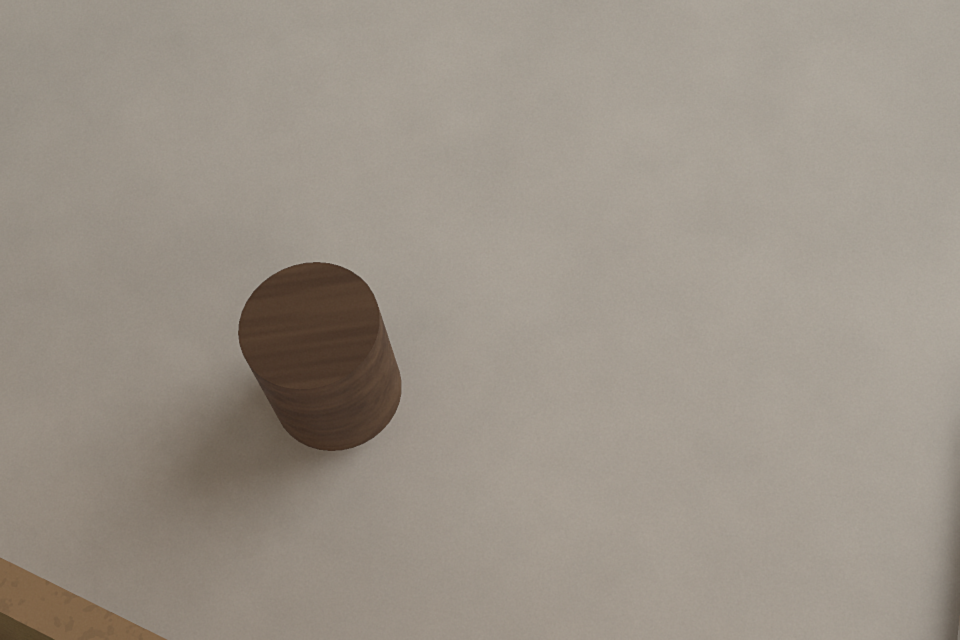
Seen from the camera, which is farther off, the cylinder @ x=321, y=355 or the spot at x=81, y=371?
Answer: Between the cylinder @ x=321, y=355 and the spot at x=81, y=371, the one lying at greater depth is the spot at x=81, y=371.
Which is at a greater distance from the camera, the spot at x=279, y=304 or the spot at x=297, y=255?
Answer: Seen from the camera, of the spot at x=279, y=304 and the spot at x=297, y=255 the further one is the spot at x=297, y=255.
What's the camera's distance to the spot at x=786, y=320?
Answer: The depth at the spot at x=786, y=320 is 39.8 centimeters.
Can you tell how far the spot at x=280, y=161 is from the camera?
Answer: The depth of the spot at x=280, y=161 is 44.2 centimeters.
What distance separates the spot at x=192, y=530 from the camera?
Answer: From where the picture was taken, the spot at x=192, y=530 is about 38.3 centimeters away.
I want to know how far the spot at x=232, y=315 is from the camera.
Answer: Looking through the camera, the spot at x=232, y=315 is about 41.5 centimeters away.
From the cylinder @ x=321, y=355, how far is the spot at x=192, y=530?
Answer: The estimated distance from the spot at x=192, y=530 to the cylinder @ x=321, y=355 is 7.1 centimeters.
